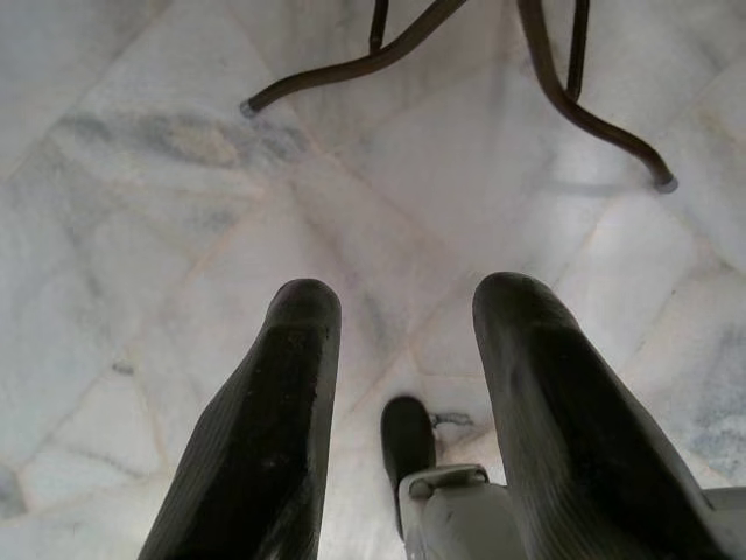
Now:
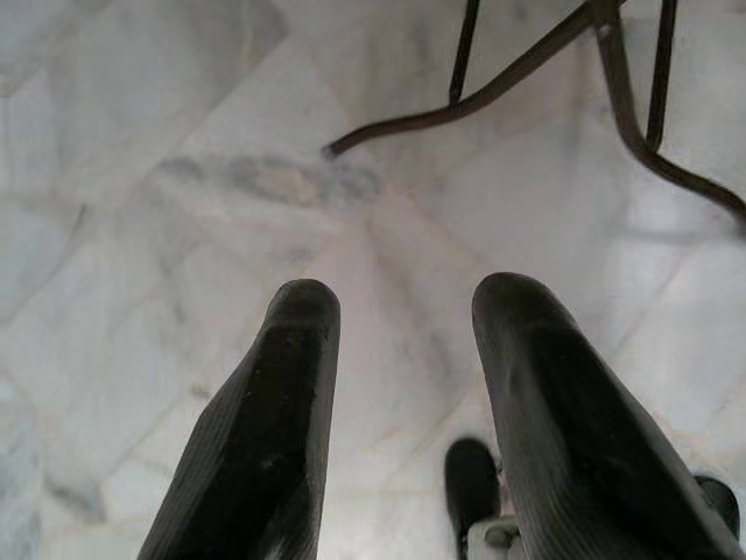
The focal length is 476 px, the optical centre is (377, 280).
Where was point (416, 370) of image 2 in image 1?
[350, 332]
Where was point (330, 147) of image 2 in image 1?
[249, 103]
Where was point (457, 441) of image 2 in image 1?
[393, 399]
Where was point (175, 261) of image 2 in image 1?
[85, 231]
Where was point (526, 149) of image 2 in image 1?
[453, 103]
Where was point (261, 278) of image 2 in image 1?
[182, 245]
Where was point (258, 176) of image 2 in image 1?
[172, 136]
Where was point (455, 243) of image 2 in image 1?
[384, 201]
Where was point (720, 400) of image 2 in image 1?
[636, 343]
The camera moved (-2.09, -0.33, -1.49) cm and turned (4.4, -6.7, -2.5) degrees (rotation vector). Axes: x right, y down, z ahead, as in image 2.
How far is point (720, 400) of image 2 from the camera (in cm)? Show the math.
Same point in image 1: (636, 343)
Lens distortion: small
Without the rotation = (636, 343) rotated by (-4.4, 6.7, 2.5) degrees = (714, 401)
Shift in x = 714 − 720 = -6 px, too small to triangulate
Depth ≈ 62.9 cm
